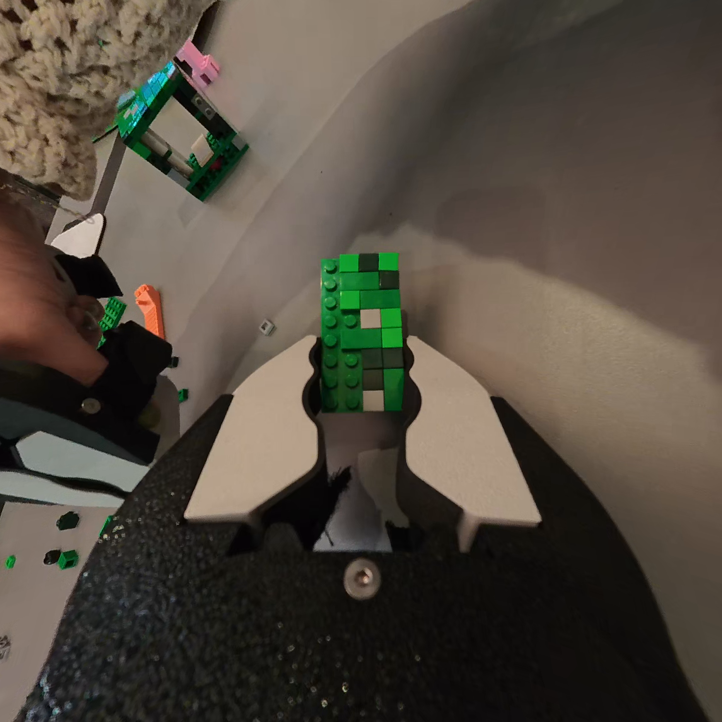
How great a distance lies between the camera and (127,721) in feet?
0.119

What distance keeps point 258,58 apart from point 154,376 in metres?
0.330

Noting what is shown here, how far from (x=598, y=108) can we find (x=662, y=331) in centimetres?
10.4

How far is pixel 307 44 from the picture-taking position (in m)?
0.262

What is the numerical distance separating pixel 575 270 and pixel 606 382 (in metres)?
0.046

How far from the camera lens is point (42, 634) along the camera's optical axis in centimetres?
23.0

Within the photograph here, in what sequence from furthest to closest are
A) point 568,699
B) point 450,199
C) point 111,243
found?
point 111,243, point 450,199, point 568,699

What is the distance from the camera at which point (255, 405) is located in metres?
0.089

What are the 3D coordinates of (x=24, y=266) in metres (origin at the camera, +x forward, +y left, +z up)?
(0.115, 0.125, 0.035)

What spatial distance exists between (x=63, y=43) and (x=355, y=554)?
16.8 centimetres

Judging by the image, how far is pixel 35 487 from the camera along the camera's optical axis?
0.134 meters

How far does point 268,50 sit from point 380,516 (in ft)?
1.316

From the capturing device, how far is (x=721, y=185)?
11.0 centimetres

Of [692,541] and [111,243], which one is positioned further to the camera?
[111,243]

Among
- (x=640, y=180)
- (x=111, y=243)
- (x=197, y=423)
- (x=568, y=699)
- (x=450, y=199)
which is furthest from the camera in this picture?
(x=111, y=243)

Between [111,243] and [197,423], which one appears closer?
[197,423]

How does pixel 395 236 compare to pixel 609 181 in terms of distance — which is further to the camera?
pixel 395 236

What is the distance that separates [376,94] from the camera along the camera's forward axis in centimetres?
20.7

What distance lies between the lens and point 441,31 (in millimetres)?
193

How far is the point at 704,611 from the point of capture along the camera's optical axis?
0.288 ft

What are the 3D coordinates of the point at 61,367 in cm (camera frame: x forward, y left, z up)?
(11.6, 11.3, -0.3)

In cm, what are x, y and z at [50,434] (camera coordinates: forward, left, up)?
(10.8, 10.9, -2.6)

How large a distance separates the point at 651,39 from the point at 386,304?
0.525 ft
